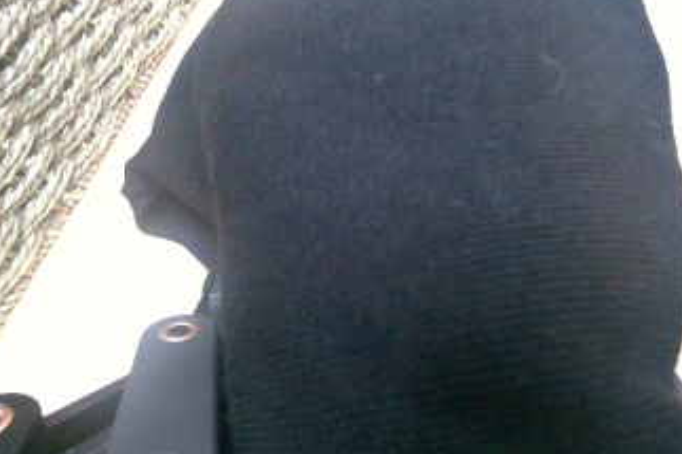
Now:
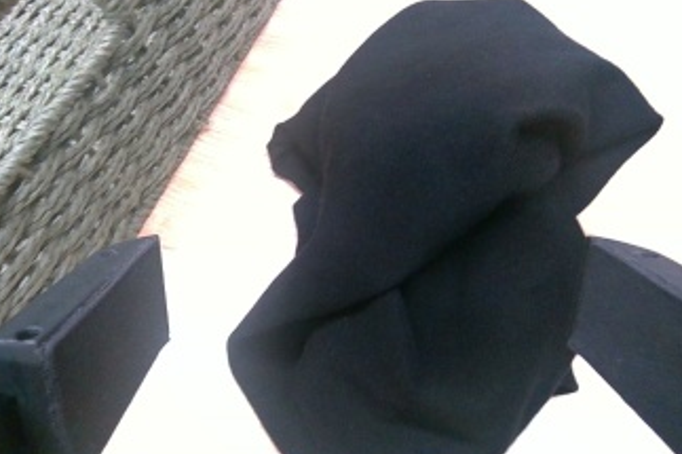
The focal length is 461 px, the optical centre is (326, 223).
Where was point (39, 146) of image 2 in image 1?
out of view
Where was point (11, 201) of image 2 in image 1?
out of view
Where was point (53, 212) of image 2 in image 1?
out of view
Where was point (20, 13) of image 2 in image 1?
out of view
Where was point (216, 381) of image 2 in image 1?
out of view
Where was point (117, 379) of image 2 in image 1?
on the gripper
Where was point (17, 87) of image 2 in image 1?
out of view
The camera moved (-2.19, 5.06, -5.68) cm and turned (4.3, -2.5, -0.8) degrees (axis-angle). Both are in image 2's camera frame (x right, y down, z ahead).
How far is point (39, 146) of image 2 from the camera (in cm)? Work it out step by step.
In image 1: out of view, so can't triangulate
Depth by eye ~ 14.6 cm
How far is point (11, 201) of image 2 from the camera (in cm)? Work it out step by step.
In image 1: out of view, so can't triangulate
Depth by eye ~ 14.3 cm
